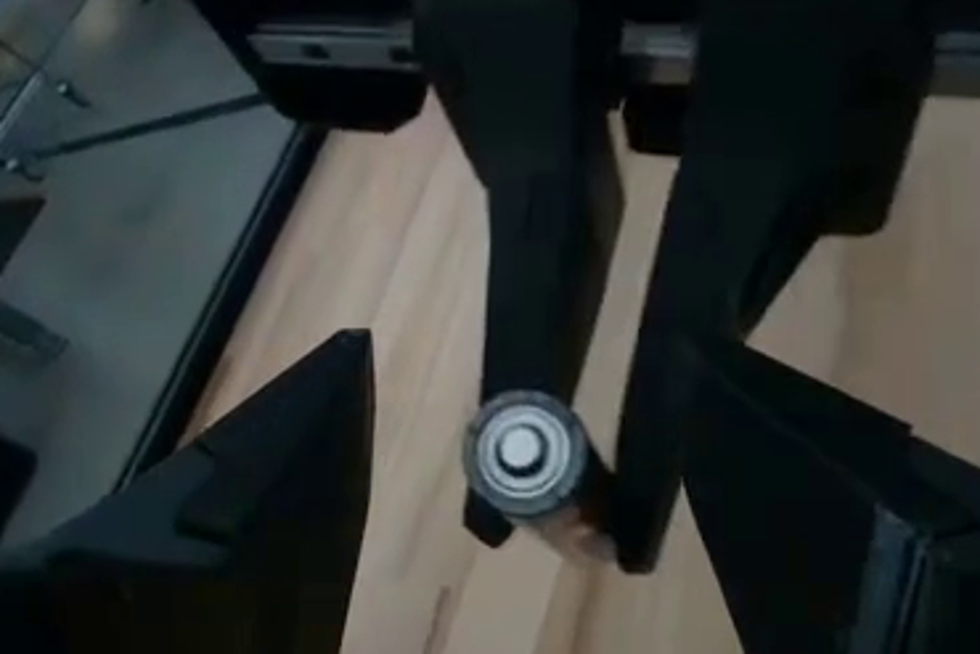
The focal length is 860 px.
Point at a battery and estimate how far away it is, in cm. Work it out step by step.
Position in the image: (541, 477)
Endpoints: (517, 525), (582, 428)
Apparent size = √((582 − 517)² + (525 − 428)²) = 117 px
True size ≈ 1.2 cm
Depth = focal length × true size / apparent size = 860 × 1.2 / 117 = 8.8 cm
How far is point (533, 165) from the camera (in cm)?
13.0
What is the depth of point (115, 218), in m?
2.979
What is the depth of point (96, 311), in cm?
266.6
